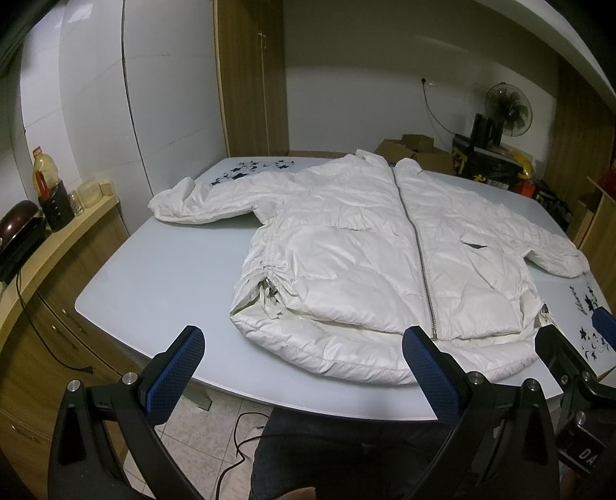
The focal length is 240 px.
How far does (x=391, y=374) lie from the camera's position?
8.65 inches

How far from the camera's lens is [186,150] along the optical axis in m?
0.708

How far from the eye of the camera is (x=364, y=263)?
0.366 metres

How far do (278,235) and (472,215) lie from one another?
0.492 m

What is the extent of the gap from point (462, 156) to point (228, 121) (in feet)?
5.481

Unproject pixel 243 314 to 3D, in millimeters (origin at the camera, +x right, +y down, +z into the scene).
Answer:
(-71, 65, 263)

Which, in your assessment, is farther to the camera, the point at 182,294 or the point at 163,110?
the point at 163,110

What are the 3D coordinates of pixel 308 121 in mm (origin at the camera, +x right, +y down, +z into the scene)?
(36, -1215, 1847)

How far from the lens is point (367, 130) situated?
177.7 cm

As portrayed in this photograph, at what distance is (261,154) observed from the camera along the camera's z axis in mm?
1428

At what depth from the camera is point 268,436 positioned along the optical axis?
34.0 cm

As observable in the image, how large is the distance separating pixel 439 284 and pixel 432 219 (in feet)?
0.653

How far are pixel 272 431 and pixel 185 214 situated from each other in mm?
525

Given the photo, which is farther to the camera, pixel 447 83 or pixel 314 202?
pixel 447 83

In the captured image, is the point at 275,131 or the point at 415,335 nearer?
the point at 415,335

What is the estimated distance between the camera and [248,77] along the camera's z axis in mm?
1005

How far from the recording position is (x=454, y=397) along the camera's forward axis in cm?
6.0
